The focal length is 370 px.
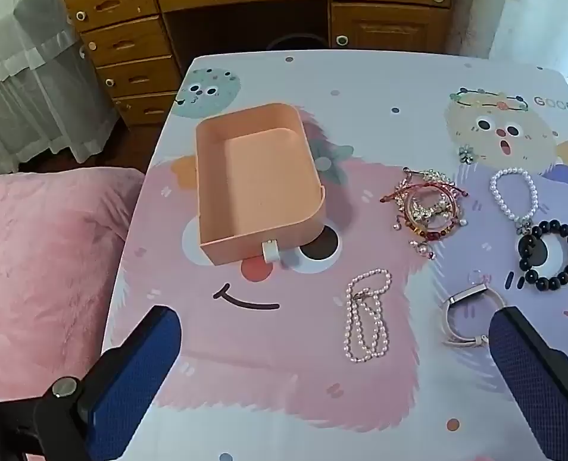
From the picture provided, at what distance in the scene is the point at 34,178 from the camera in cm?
69.9

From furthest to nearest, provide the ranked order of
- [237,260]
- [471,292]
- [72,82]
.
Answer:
[72,82] > [237,260] > [471,292]

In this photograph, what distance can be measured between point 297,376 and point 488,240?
0.823 feet

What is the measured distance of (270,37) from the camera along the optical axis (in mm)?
1302

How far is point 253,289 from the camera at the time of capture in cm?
37.7

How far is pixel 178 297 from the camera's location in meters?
0.383

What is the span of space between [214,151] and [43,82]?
102.8 centimetres

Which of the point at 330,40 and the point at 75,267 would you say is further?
the point at 330,40

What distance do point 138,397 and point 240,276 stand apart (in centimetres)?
29.8

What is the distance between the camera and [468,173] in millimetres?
407

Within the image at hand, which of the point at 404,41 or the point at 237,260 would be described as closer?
the point at 237,260

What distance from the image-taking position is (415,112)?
0.464 meters

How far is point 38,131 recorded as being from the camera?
4.187 ft

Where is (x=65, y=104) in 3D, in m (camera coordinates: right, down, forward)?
(-0.822, -0.439, 1.125)

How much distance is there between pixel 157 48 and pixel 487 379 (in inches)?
47.38

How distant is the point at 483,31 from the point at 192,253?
29.03 inches

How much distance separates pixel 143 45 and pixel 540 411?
1262 millimetres

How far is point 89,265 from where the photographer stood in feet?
1.980

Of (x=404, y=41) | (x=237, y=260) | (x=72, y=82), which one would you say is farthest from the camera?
(x=72, y=82)

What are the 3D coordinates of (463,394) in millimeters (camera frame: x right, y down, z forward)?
(165, 161, 294)

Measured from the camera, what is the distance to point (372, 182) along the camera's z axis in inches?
16.46

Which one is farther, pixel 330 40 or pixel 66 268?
pixel 330 40

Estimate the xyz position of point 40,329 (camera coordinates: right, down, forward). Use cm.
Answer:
(-43.4, 17.9, 52.8)
